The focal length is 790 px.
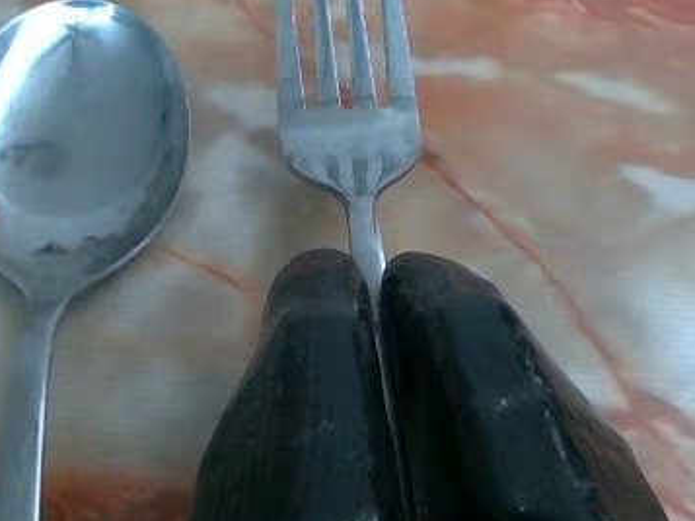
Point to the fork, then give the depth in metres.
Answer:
(349, 137), 0.141 metres

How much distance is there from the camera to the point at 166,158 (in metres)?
0.130

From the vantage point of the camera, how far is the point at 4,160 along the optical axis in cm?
12.1

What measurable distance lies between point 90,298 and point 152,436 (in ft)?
0.087

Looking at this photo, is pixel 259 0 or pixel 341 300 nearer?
pixel 341 300

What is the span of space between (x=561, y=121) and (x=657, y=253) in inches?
1.36

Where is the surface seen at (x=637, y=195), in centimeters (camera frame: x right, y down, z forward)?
(5.2, -1.2, 14.5)

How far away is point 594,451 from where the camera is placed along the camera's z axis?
0.065 meters

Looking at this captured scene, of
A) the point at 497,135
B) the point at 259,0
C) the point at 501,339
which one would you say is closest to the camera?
the point at 501,339

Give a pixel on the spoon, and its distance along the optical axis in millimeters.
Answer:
(69, 138), 124 millimeters

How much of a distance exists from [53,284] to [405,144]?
65 mm

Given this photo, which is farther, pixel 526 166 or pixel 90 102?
pixel 526 166

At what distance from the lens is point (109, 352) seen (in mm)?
117

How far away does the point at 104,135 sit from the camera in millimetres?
126

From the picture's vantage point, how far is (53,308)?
120mm

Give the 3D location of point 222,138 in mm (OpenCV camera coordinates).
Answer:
(-23, -23, 146)

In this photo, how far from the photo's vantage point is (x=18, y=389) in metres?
0.111

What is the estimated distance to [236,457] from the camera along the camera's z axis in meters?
0.067
